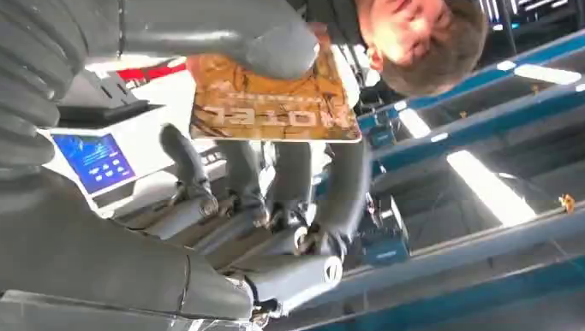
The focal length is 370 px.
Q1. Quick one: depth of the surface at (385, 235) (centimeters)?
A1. 219.7

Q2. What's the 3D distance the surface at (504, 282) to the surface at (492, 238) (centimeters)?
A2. 38.2

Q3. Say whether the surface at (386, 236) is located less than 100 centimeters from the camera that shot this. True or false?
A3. false

